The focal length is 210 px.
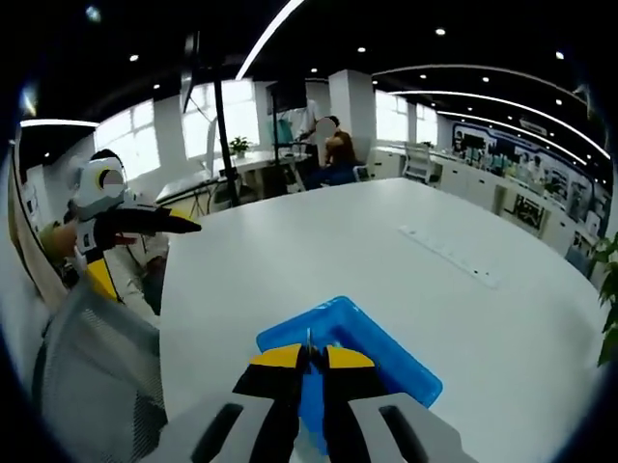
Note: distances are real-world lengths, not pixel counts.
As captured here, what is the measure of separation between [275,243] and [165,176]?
404.5 cm

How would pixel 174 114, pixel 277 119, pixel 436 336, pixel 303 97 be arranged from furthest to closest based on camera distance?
1. pixel 174 114
2. pixel 277 119
3. pixel 303 97
4. pixel 436 336

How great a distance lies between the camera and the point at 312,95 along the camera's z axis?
3606 millimetres

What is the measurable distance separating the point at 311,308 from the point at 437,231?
0.43m

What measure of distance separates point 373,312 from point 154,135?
14.553 feet

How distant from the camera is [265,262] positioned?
406 millimetres

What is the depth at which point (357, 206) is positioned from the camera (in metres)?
0.65

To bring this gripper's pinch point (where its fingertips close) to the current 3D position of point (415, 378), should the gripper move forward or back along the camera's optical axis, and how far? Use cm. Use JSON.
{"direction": "forward", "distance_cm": 3.0}

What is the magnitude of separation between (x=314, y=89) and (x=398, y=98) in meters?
2.33

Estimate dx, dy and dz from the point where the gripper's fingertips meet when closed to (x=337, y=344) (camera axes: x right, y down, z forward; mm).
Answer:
(29, 64, 113)

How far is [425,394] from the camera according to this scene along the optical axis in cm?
13.5

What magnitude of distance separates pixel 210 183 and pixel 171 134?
3.65 meters

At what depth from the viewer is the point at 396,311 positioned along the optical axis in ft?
0.93

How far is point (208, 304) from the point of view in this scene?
1.001 feet

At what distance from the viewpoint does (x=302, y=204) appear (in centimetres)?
69.3

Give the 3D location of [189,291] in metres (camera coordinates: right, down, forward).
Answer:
(-0.231, 0.085, 0.330)

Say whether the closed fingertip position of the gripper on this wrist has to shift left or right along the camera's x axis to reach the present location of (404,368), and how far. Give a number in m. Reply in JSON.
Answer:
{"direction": "right", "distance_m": 0.093}

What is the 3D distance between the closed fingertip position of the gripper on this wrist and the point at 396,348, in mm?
109

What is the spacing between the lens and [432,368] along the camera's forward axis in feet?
0.63

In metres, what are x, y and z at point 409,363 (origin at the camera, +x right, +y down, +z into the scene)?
(0.099, 0.117, 0.163)

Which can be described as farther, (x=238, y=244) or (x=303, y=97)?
(x=303, y=97)

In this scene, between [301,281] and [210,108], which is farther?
[210,108]

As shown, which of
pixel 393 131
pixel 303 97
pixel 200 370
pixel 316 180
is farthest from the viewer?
pixel 393 131

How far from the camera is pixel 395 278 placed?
1.142 feet

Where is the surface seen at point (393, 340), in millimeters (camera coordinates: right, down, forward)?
(85, 98, 184)

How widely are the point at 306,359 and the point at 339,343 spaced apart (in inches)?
6.17
